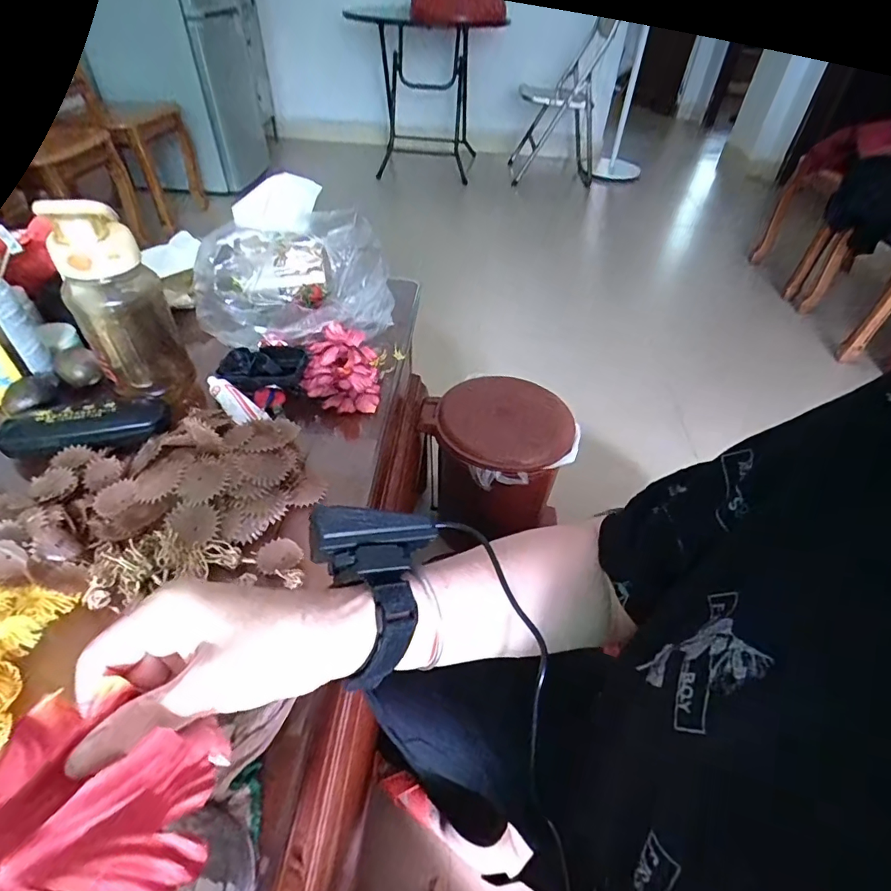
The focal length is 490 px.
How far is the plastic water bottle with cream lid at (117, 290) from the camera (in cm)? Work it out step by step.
Edges: (91, 200), (170, 405)
True size ≈ 23.8 cm
Size in the image = √((170 − 91)² + (405 − 200)²) = 220 px
Depth = focal length × true size / size in the image = 490 × 23.8 / 220 = 53.0 cm
